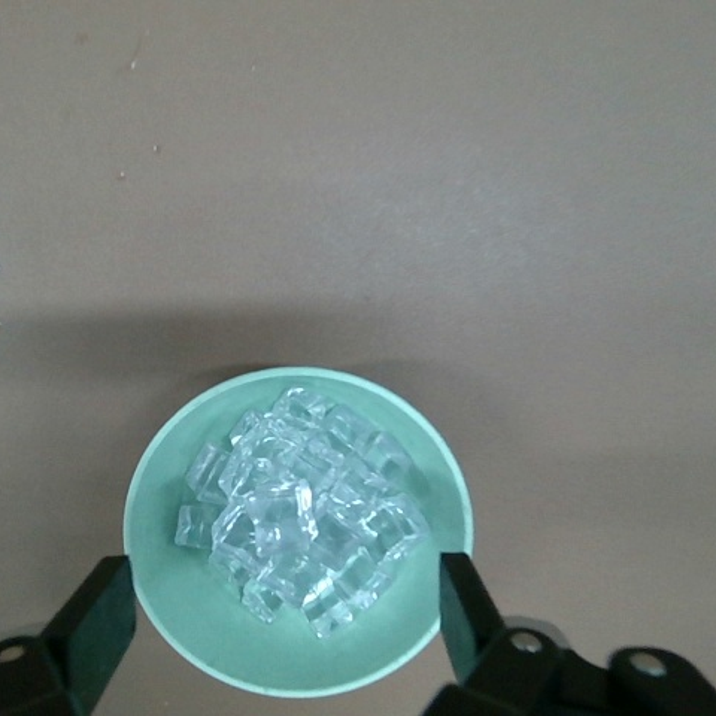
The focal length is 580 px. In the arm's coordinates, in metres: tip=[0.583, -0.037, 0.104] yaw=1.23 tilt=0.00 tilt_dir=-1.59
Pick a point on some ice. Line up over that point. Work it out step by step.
Ice: at (299, 507)
Spot straight below the gripper: (297, 476)
Error right in the image ≈ 0.001 m
Error up in the image ≈ -0.015 m
Image right, in the arm's axes = (cos(yaw), sin(yaw)) = (cos(1.23), sin(1.23)) = (0.334, 0.942)
Image up, in the arm's axes = (-sin(yaw), cos(yaw)) = (-0.942, 0.334)
Move = error right × image right + error up × image up = 0.001 × (0.334, 0.942) + (-0.015) × (-0.942, 0.334) = (0.014, -0.004) m
New position = tip + move = (0.583, -0.037) + (0.014, -0.004) = (0.597, -0.041) m
Distance to move = √(0.014² + (-0.004)²) = 0.015 m
Lined up before the move (within 0.02 m)? 0.015 < 0.02, so yes
